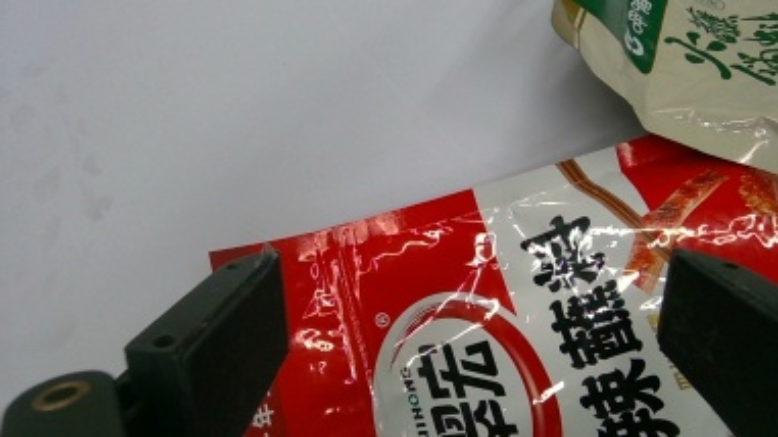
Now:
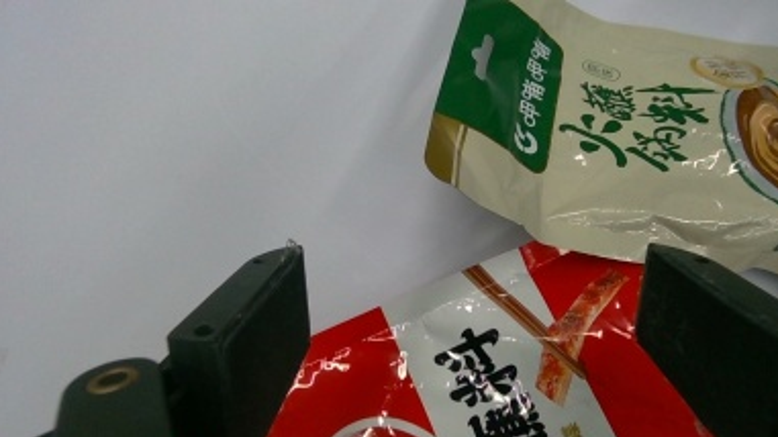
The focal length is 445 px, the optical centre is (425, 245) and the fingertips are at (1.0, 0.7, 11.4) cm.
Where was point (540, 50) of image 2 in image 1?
out of view
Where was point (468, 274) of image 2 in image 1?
[561, 168]
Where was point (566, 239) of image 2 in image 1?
[672, 132]
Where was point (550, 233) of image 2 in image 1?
[656, 125]
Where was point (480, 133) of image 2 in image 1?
[598, 20]
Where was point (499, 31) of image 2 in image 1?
out of view
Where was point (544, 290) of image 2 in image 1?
[639, 186]
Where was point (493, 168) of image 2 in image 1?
[606, 52]
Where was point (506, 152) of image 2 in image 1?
[618, 43]
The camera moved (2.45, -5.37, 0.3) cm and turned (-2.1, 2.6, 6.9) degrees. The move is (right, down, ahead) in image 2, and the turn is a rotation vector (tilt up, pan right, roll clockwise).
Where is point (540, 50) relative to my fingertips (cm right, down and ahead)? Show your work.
Same point in image 1: out of view, so can't triangulate
Depth by eye ≈ 18.9 cm
Right of the camera = (x - centre x) × depth / focal length = (540 - 425) × 18.9 / 445 = 4.9 cm
Down from the camera = (y - centre y) × depth / focal length = (50 - 245) × 18.9 / 445 = -8.3 cm
Offset = (right, down, depth) - fingertips = (4.9, -8.3, 18.9) - (1.0, 0.7, 11.4) = (3.9, -9.0, 7.5) cm
Between the fingers? no
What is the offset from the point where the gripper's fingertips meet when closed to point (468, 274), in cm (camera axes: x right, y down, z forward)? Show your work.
Same point in image 1: (561, 168)
Lens distortion: small
With the camera's turn undone = (561, 168) rotated by (2.1, -2.6, -6.9) degrees = (529, 138)
Parallax in y = 138 - 274 = -136 px
Pixels from centre = 138 - 245 = -107 px
Depth = (focal length × move down - pixels from centre × move ahead) / parallax = (445 × (-5.37) - (-107) × 0.3) / (-136) = (-2389.65 - (-32.1)) / (-136) = -2357.55 / (-136) = 17.3 cm
Right of the camera = (x - centre x) × depth / focal length = (468 - 425) × 17.3 / 445 = 1.7 cm
Down from the camera = (y - centre y) × depth / focal length = (274 - 245) × 17.3 / 445 = 1.1 cm
Offset = (right, down, depth) - fingertips = (1.7, 1.1, 17.3) - (1.0, 0.7, 11.4) = (0.7, 0.4, 5.9) cm
Between the fingers? no
